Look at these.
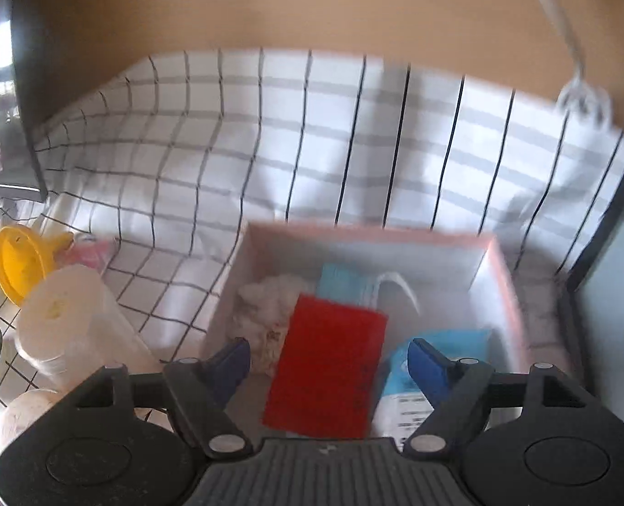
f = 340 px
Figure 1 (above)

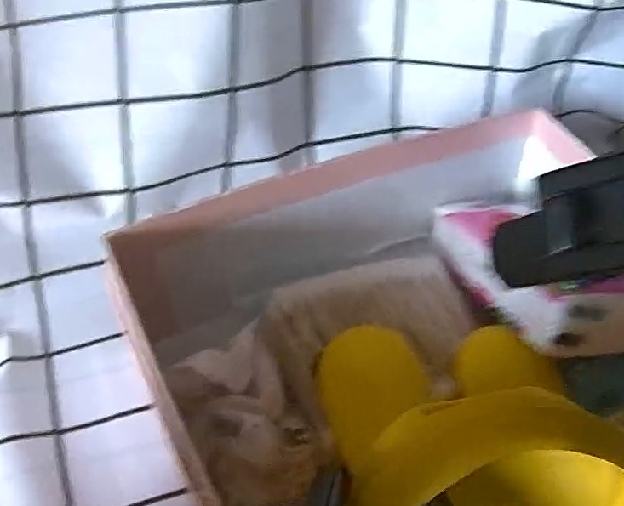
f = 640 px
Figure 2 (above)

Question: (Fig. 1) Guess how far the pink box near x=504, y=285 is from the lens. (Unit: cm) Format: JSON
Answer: {"value_cm": 20.9}

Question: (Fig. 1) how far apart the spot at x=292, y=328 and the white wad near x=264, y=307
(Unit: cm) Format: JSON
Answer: {"value_cm": 2.4}

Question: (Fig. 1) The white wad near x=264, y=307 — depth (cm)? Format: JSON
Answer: {"value_cm": 23.2}

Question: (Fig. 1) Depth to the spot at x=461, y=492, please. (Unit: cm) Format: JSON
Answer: {"value_cm": 4.2}

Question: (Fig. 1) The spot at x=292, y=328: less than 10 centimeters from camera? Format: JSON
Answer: {"value": false}

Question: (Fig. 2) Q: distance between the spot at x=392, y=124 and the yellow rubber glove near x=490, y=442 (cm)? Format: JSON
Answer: {"value_cm": 21.7}

